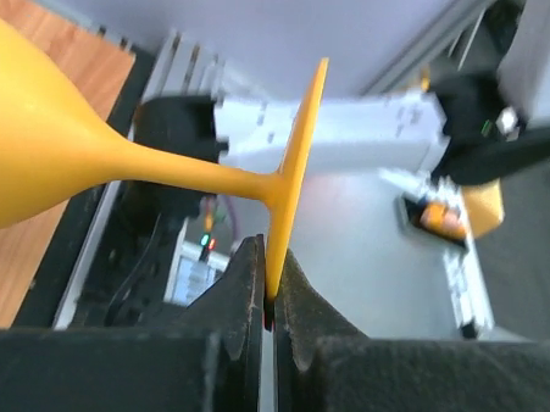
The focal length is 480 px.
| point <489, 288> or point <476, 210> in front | point <476, 210> |
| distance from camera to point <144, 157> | 5.2 inches |
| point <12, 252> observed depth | 15.3 inches |
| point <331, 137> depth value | 14.9 inches |
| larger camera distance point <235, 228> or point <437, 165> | point <235, 228> |
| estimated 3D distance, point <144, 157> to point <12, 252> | 12.6 inches |
